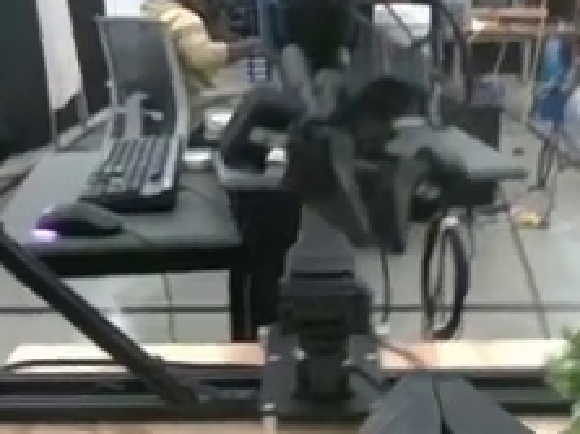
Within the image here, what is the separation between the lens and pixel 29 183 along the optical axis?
146.9 cm

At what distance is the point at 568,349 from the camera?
70.6 centimetres

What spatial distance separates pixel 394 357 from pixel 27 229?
574mm

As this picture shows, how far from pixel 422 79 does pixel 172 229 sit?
70.9 cm

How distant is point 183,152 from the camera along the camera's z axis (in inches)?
62.24

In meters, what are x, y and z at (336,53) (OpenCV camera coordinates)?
(0.035, -0.117, 0.614)

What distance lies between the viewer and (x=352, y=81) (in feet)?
1.955

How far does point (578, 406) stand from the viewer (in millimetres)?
672

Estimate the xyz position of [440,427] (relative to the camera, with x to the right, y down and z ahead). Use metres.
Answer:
(0.016, 0.022, 0.088)

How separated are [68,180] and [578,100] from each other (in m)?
3.913

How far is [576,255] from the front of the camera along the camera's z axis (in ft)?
12.512

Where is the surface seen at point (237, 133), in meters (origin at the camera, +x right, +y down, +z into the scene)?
(-0.033, -0.054, 0.560)

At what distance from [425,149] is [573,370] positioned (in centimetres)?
23.6

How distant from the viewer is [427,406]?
0.094 m

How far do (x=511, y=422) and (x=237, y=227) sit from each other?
115.2 cm

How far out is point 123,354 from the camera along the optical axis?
824 mm

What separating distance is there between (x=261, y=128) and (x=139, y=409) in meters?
0.392

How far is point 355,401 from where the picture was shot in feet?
2.720
